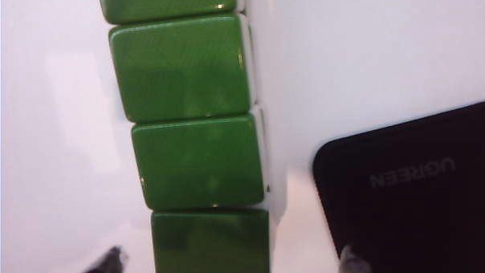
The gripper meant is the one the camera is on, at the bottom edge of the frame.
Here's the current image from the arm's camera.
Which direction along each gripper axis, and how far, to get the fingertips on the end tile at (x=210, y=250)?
1.0 cm left / 2.7 cm down / 2.8 cm forward
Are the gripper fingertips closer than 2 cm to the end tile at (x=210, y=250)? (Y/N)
N
